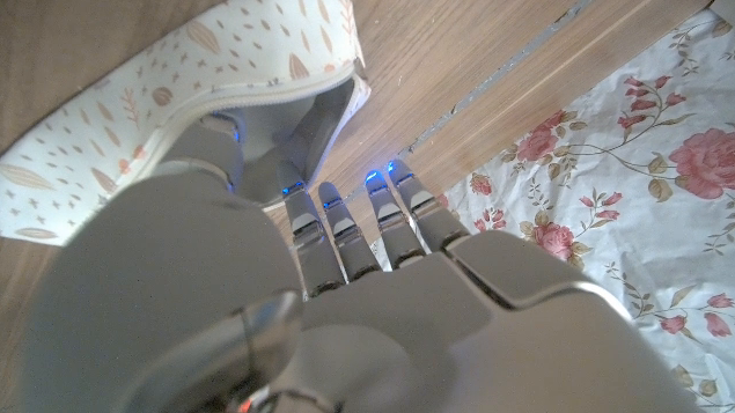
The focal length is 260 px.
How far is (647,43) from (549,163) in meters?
0.192

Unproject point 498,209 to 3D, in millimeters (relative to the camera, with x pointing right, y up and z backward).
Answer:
(241, -6, -483)

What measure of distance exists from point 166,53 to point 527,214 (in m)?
0.506

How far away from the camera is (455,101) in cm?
27.3

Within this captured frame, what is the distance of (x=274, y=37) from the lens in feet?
0.367

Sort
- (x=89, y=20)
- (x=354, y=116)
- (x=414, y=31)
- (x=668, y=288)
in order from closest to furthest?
(x=89, y=20) < (x=414, y=31) < (x=354, y=116) < (x=668, y=288)

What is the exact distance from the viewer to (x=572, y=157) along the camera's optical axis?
1.409 ft

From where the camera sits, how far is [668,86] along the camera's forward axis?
1.293 ft

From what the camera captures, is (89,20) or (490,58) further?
(490,58)

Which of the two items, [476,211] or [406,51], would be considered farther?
[476,211]

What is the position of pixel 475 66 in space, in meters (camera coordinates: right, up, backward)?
(0.098, 0.117, -0.241)

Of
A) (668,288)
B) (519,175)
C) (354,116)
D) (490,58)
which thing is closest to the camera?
(354,116)

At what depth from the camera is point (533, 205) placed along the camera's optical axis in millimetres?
452

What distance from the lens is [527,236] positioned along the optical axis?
0.450 meters

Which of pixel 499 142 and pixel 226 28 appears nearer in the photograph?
pixel 226 28

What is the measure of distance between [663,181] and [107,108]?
57.9 cm

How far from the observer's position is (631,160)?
38.8 centimetres

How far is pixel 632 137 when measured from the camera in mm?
395

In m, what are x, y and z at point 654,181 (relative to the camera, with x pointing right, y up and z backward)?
(0.399, 0.032, -0.370)

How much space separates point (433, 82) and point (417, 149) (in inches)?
3.84

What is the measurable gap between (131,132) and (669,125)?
597mm

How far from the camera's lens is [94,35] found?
103mm

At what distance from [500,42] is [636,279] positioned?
0.373 m
